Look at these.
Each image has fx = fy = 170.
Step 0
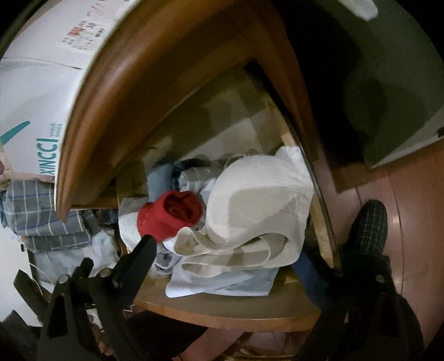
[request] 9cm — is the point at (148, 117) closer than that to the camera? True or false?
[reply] False.
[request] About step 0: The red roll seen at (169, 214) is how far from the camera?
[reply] About 17.8cm.
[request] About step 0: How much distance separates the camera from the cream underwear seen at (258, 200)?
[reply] About 13.6cm.
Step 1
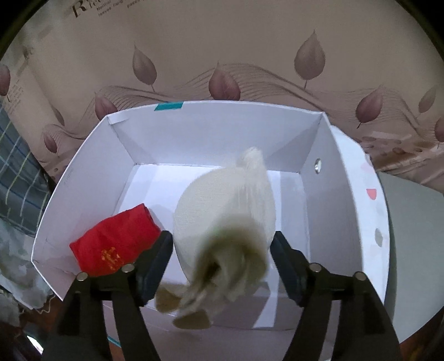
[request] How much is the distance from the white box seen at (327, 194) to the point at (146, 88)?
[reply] About 36.7cm.
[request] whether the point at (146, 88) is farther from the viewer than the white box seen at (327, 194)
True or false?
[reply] True.
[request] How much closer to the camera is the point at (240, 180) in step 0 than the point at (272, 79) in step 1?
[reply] 9.5cm.
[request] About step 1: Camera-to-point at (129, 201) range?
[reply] About 24.6cm.
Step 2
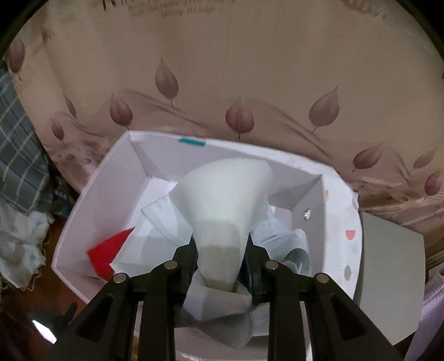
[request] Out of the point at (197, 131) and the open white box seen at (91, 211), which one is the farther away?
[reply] The point at (197, 131).
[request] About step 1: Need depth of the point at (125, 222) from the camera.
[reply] About 17.8cm.
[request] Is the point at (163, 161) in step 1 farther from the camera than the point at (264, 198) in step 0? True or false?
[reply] True.
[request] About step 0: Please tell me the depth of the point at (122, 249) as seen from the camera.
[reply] About 101.4cm.
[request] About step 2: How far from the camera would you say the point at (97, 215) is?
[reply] About 19.5cm.
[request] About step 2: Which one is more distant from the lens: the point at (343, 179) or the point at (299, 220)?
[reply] The point at (343, 179).
